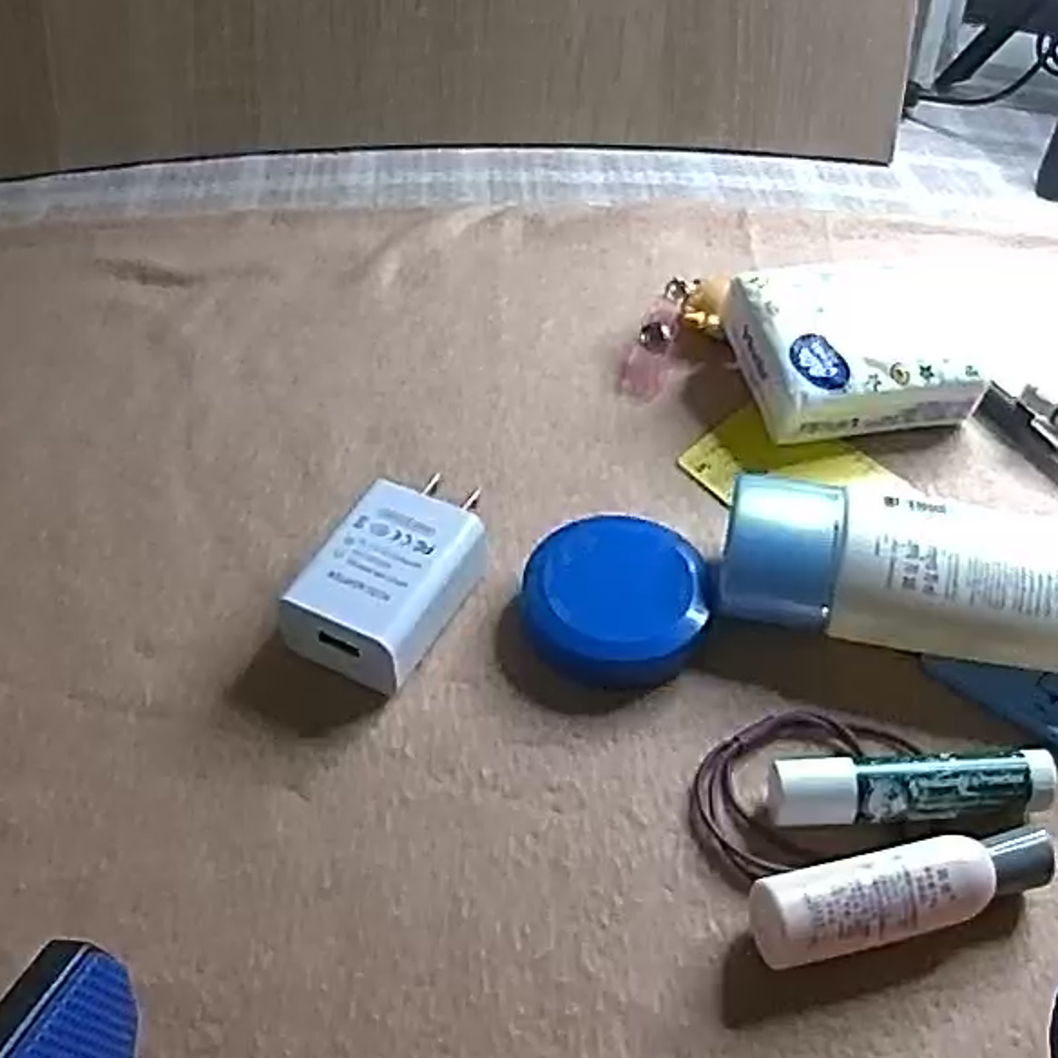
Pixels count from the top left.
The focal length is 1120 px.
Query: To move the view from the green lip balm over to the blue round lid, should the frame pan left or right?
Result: Left.
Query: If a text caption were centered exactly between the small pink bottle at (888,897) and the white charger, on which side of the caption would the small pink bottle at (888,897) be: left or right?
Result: Right.
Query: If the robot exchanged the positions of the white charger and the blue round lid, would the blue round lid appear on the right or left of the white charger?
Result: Left.
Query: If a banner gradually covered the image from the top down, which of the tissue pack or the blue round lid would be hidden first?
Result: The tissue pack.
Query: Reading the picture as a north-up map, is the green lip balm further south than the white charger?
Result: Yes.
